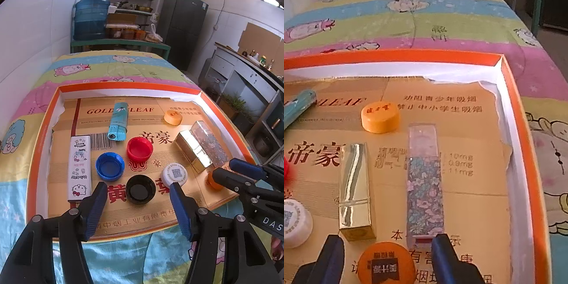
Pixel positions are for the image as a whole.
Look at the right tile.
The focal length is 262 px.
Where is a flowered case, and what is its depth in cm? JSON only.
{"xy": [424, 184], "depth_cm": 14.2}
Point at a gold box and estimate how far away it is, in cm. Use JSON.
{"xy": [355, 190], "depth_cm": 14.7}
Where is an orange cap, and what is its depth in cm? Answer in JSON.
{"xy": [387, 271], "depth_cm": 12.2}
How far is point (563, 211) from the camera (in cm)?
14.2
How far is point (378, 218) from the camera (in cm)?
15.5
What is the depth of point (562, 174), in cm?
15.9
